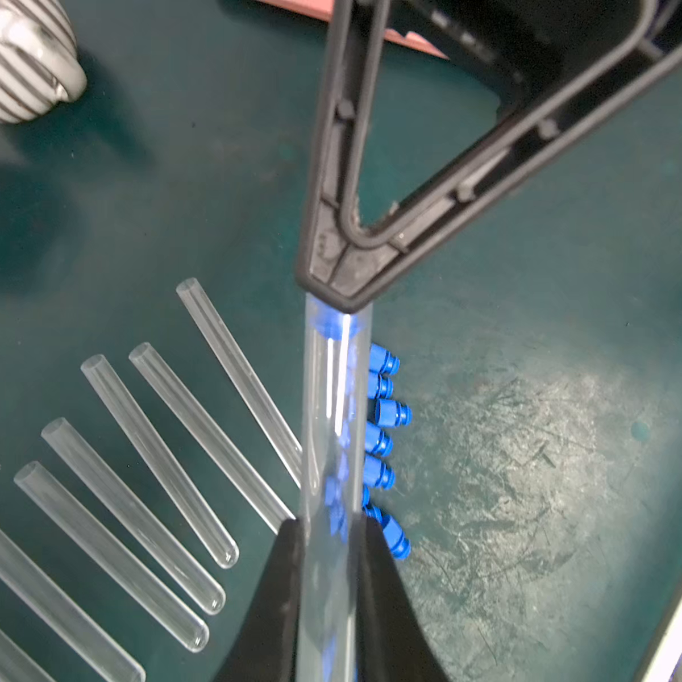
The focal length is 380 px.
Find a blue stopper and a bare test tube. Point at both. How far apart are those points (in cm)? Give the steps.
Blue stopper: at (391, 413), depth: about 22.5 cm
Bare test tube: at (62, 436), depth: about 24.3 cm
Gap across the image: about 20.8 cm
Depth gap = 24.3 - 22.5 = 1.8 cm
Distance = sqrt(gap across the image^2 + depth gap^2) = sqrt(20.8^2 + 1.8^2) = 20.9 cm
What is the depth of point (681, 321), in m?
0.234
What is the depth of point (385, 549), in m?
0.077
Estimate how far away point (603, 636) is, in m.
0.213
